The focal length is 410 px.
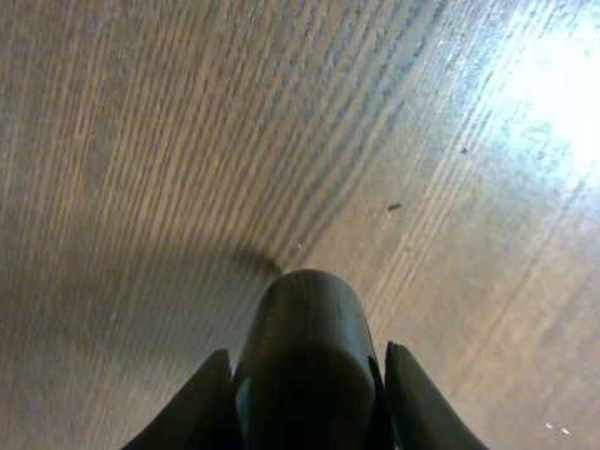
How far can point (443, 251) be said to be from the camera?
0.155 metres

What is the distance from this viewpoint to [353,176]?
14.1cm

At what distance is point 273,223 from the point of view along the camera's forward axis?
0.472 ft

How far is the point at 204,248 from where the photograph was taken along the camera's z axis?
14.4 centimetres

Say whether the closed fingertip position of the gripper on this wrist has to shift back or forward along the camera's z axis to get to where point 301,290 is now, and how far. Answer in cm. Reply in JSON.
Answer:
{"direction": "forward", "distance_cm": 1.9}

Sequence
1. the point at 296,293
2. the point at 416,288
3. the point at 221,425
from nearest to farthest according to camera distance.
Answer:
the point at 221,425 < the point at 296,293 < the point at 416,288

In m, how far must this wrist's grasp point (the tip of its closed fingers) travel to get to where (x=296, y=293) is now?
0.024

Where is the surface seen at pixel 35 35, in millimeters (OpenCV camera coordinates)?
(-78, -56, 117)

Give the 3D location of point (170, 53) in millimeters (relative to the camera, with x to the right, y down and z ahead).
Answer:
(-40, -53, 122)

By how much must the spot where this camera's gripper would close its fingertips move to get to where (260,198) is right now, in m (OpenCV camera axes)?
(-0.011, -0.044, 0.046)

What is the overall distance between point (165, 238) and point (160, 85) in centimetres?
5.1

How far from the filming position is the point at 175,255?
0.144m

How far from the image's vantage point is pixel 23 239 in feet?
0.448

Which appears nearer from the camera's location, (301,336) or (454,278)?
(301,336)

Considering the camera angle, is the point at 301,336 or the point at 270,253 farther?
the point at 270,253

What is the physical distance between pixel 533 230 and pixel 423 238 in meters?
0.043

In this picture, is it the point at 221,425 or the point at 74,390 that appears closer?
the point at 221,425

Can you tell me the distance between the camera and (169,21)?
0.120 metres

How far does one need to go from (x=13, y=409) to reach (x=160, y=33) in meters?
0.156

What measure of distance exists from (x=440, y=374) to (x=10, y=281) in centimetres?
17.3

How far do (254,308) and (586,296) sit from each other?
0.136m

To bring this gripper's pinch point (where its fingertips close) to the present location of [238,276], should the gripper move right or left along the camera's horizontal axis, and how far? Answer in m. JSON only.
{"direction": "left", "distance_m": 0.020}

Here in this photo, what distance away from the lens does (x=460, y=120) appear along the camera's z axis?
139 mm

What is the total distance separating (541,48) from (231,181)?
111mm

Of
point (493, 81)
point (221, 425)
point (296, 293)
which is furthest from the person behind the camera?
point (493, 81)

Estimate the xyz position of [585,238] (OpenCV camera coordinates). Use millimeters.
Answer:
(111, 5, 159)

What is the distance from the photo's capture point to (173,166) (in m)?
0.134
